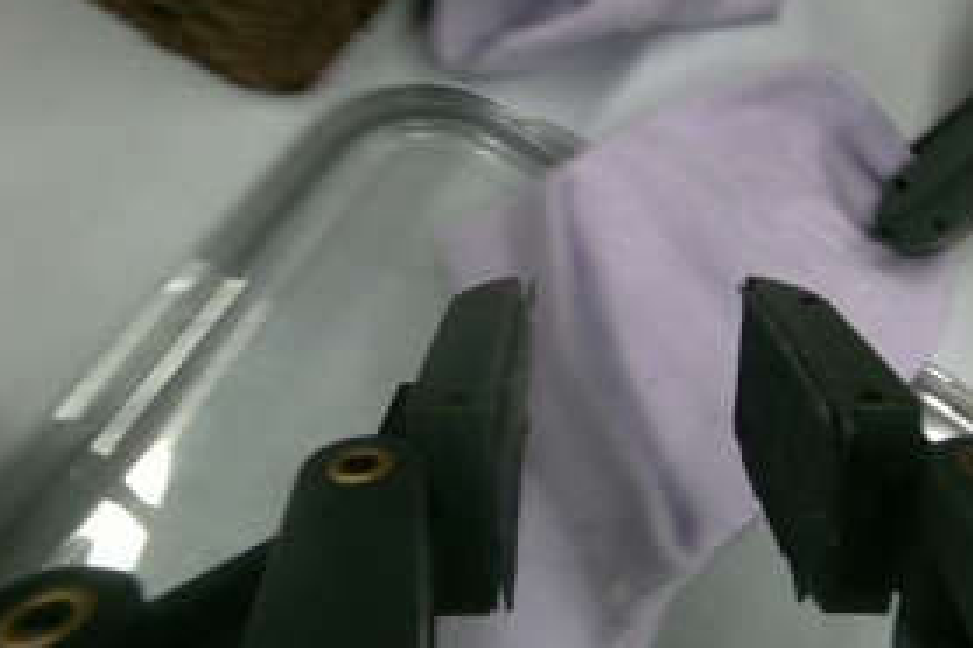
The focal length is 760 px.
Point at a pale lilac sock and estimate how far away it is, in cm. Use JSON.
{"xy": [722, 197], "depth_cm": 17.4}
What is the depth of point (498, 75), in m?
0.178
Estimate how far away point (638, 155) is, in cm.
17.3
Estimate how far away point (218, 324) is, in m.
0.139
